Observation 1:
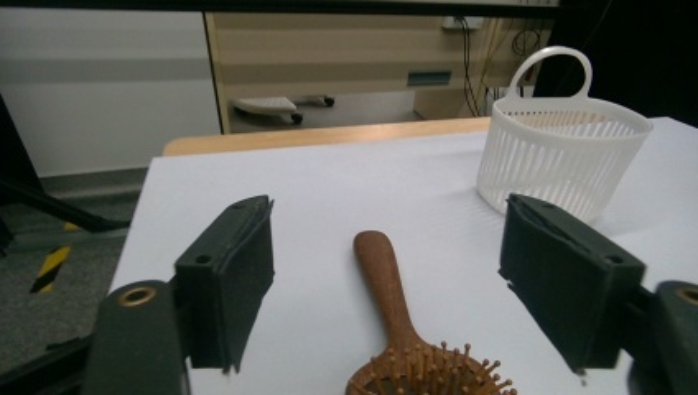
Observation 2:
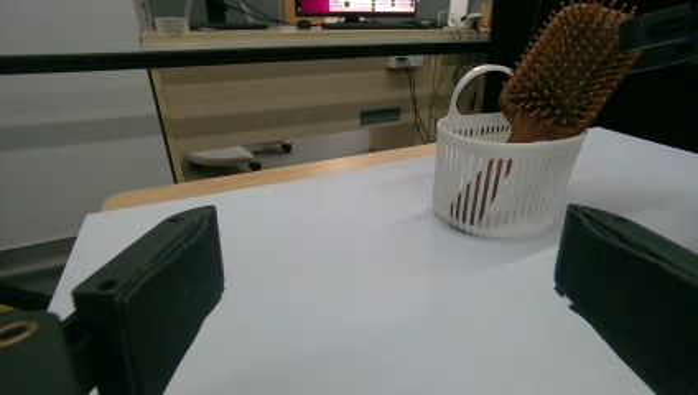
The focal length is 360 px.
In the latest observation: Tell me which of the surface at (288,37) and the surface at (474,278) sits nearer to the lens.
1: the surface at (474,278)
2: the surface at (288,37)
1
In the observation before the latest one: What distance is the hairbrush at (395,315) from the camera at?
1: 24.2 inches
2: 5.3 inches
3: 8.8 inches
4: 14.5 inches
3
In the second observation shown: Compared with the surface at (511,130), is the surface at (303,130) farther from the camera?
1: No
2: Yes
2
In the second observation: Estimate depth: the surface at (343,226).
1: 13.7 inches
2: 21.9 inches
1
